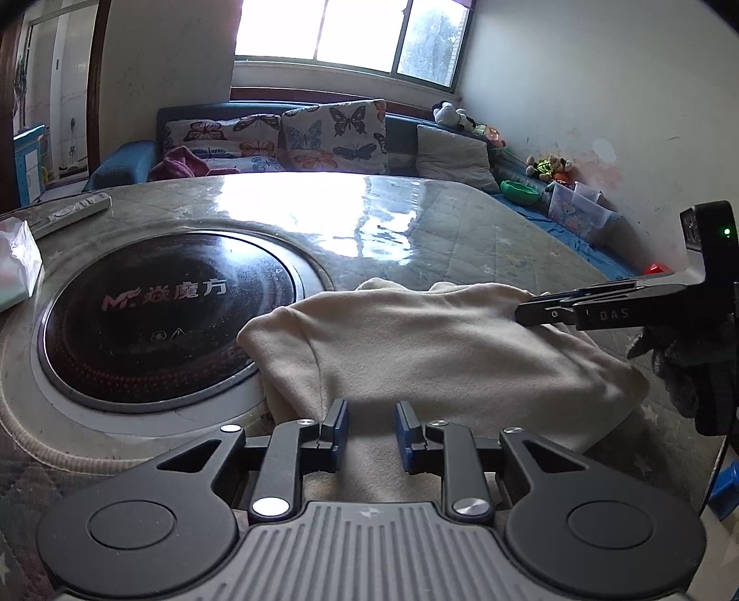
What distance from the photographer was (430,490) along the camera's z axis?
0.472ft

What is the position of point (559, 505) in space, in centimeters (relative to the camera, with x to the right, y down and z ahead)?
(3.8, 3.6, 5.5)

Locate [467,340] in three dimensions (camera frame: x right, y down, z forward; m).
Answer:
(0.062, 0.009, 0.216)

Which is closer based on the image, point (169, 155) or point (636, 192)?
point (169, 155)

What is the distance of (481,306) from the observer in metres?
0.264

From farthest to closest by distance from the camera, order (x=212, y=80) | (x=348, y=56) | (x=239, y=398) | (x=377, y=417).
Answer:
1. (x=348, y=56)
2. (x=212, y=80)
3. (x=239, y=398)
4. (x=377, y=417)

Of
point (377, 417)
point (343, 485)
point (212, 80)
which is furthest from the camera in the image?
point (212, 80)

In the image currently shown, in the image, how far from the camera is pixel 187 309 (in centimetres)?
23.9

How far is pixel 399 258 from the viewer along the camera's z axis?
35.6 centimetres

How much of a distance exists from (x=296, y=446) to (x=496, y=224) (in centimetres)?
53.2

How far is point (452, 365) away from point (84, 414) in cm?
23.2

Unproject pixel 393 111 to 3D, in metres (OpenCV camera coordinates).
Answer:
(0.166, -1.664, 2.283)

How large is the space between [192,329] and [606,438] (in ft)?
1.037

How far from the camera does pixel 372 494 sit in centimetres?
13.4

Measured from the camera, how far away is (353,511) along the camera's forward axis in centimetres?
6.1

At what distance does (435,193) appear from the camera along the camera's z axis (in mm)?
604

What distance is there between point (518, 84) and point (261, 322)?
2.979m

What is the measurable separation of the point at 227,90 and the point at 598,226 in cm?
226.6

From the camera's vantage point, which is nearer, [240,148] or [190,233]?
[190,233]

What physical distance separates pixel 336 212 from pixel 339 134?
1556 mm

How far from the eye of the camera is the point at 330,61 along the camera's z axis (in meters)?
2.144

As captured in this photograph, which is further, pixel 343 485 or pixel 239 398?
pixel 239 398

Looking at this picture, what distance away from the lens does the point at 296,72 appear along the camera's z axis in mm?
1991
